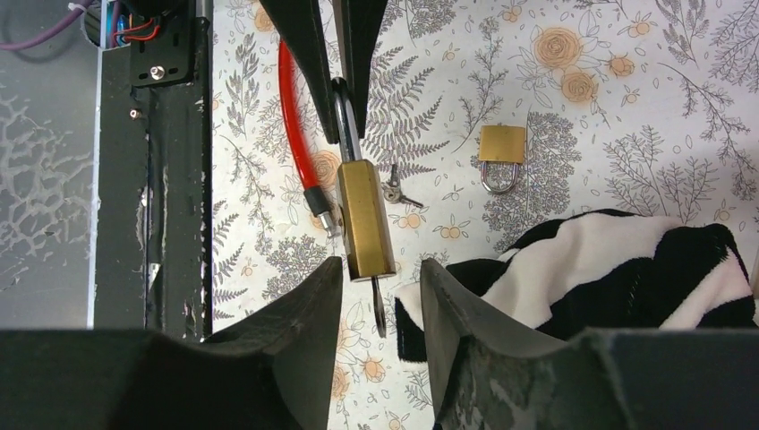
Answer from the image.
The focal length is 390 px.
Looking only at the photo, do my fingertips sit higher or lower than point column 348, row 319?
Higher.
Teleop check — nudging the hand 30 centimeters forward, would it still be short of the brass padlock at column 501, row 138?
No.
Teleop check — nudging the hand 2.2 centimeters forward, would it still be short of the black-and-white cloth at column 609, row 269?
Yes.
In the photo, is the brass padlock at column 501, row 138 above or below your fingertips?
Above.
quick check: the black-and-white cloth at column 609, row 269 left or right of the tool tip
Right.
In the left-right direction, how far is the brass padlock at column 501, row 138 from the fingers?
4.0 inches to the right.
